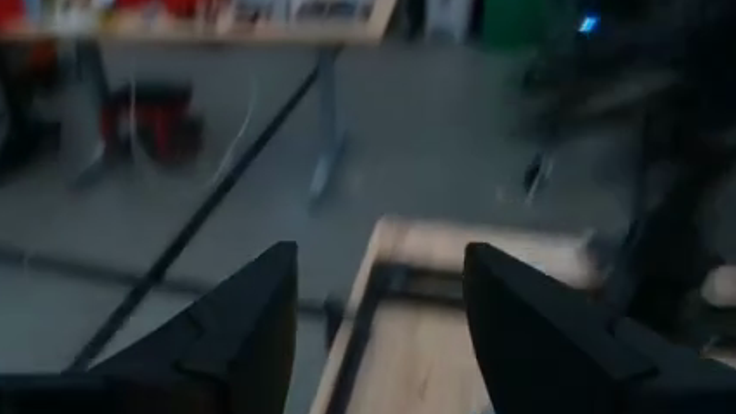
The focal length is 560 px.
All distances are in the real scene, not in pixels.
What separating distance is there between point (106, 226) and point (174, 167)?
1.830 feet

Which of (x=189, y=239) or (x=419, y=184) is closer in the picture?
(x=189, y=239)

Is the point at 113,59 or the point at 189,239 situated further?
the point at 113,59

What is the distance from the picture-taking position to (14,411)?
34 millimetres

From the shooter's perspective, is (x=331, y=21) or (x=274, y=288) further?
(x=331, y=21)

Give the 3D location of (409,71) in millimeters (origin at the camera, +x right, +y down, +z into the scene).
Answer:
(299, -996, 4099)

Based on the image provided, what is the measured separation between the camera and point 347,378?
707mm

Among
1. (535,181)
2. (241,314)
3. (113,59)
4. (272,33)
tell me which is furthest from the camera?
(113,59)

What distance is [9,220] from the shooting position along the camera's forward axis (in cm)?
254.8

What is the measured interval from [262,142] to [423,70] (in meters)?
1.501

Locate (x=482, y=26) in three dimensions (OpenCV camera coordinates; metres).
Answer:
(0.958, -1.523, 4.704)

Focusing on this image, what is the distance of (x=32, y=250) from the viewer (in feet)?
7.780

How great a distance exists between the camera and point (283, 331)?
0.292 ft

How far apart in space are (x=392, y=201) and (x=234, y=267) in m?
0.810

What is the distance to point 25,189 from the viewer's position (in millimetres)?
2783

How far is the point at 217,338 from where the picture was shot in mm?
67

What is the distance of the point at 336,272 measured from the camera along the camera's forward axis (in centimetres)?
224.4

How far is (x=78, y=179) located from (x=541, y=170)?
2316 millimetres

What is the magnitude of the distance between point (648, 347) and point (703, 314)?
0.806 metres

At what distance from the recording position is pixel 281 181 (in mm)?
2831

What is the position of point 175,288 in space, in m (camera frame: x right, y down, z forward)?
(-0.753, 0.316, 2.170)

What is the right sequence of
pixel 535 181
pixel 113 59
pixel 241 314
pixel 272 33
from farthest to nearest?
pixel 113 59 → pixel 535 181 → pixel 272 33 → pixel 241 314

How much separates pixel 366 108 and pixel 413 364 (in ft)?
9.674
